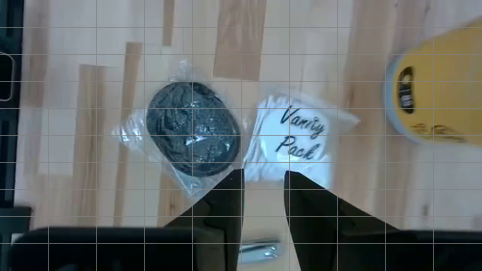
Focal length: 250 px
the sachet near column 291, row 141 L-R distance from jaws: right 0.034m
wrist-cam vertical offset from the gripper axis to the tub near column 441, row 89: up 0.025m
